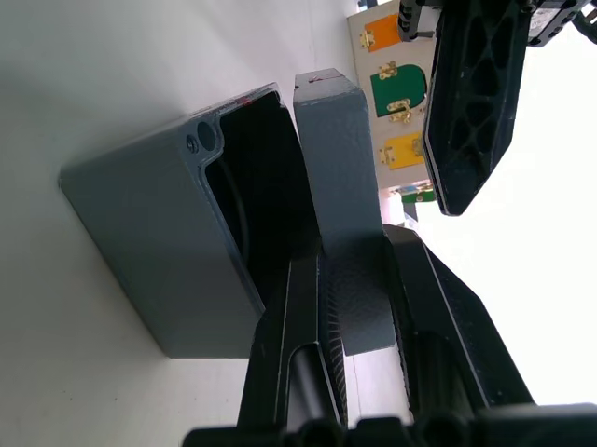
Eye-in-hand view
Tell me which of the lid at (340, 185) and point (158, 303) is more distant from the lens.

point (158, 303)

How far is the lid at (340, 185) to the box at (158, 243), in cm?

5.2 centimeters

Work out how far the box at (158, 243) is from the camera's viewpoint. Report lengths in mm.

99 millimeters

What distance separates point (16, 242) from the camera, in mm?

85 millimeters

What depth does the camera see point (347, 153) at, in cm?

8.2 centimeters

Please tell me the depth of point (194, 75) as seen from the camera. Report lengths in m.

0.170 meters

